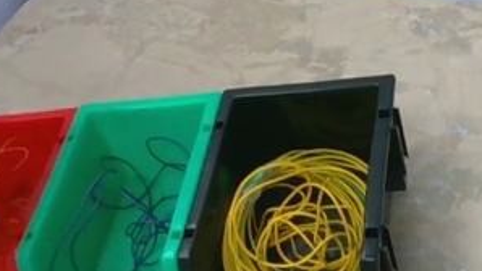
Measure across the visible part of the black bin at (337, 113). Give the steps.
Real span ≈ 12.0 cm
Edge pixels: (193, 208), (386, 219)
Span in the image = √((386 - 193)² + (219 - 208)²) = 193 px
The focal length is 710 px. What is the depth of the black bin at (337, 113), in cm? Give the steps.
Depth = focal length · real span / span in the image = 710 · 12.0 / 193 = 44.1 cm
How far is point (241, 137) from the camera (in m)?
0.496
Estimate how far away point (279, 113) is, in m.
0.492
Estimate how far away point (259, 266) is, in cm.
45.0
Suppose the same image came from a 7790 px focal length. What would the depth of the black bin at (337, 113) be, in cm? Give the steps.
Depth = focal length · real span / span in the image = 7790 · 12.0 / 193 = 484.4 cm
